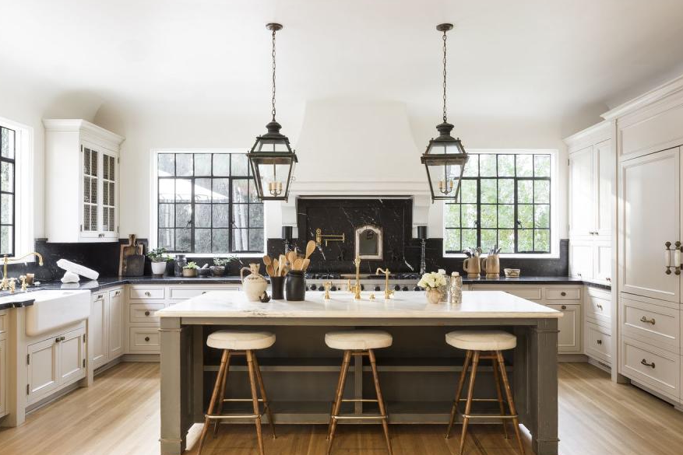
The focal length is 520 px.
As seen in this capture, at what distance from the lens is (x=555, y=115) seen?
240 inches

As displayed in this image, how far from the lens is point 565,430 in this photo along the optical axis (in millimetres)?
3558

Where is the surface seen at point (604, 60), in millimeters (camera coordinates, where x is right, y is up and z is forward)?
(2304, 1466, 4473)

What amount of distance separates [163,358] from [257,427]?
2.38ft

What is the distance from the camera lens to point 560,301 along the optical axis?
5.49m

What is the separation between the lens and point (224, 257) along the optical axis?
623 centimetres

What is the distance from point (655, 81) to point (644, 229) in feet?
5.55

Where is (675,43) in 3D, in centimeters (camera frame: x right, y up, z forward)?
(267, 147, 408)

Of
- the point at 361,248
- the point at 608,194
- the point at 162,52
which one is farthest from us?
the point at 361,248

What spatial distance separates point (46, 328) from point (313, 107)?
3.34m

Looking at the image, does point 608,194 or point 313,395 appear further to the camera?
point 608,194

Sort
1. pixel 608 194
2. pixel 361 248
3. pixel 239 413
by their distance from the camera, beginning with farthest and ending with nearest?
pixel 361 248 → pixel 608 194 → pixel 239 413

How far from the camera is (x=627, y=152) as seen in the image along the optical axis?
4.52 meters

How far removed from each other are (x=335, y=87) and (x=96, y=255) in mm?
3386

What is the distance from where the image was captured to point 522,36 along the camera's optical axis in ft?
13.0

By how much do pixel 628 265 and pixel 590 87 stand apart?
194 centimetres

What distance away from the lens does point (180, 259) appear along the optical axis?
19.9 feet

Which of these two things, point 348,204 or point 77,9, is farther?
point 348,204

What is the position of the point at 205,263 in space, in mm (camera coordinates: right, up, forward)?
(-1641, -432, 6240)

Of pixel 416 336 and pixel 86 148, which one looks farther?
pixel 86 148

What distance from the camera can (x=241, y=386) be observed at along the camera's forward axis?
11.8 ft

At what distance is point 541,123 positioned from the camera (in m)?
6.16

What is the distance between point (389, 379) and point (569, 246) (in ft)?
11.7
